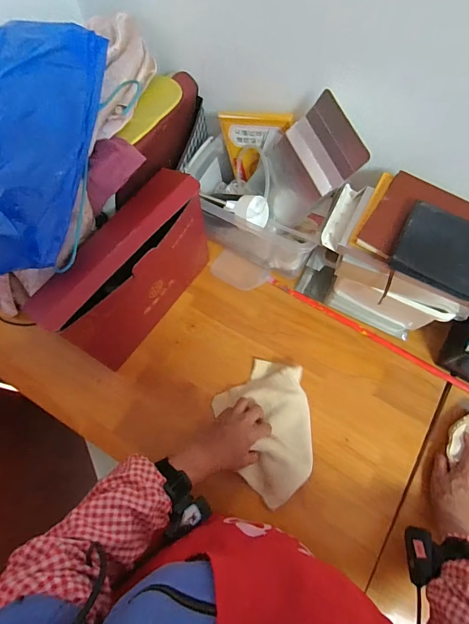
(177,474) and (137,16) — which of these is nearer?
(177,474)

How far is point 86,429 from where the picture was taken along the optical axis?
662 millimetres

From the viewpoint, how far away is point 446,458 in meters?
0.59

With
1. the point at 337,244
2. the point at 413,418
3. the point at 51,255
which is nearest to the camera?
the point at 51,255

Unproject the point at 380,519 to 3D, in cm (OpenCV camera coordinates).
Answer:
(23.8, 34.0, 58.4)

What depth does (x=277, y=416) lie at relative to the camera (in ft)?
2.05

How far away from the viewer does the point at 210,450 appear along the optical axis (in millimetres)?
554

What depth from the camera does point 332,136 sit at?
0.55 meters

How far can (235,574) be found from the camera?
0.969 ft

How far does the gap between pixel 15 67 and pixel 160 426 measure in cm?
60.5

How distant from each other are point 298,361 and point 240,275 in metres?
0.21

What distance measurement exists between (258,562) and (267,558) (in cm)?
1.0

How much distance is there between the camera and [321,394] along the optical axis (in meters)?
0.67

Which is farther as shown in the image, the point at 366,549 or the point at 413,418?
the point at 413,418

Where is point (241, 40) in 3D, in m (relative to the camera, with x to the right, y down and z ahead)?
(0.013, -0.512, 0.673)

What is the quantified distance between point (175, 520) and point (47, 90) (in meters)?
0.62

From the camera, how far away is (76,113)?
0.48 m

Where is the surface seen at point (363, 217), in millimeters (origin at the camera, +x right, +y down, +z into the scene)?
(196, -144, 544)

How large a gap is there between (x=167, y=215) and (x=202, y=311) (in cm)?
25.7

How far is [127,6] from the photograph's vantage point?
0.65 m

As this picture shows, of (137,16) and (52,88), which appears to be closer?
(52,88)

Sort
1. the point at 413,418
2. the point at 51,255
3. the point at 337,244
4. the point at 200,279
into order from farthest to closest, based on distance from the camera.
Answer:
the point at 200,279, the point at 413,418, the point at 337,244, the point at 51,255

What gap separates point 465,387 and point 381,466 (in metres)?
0.22
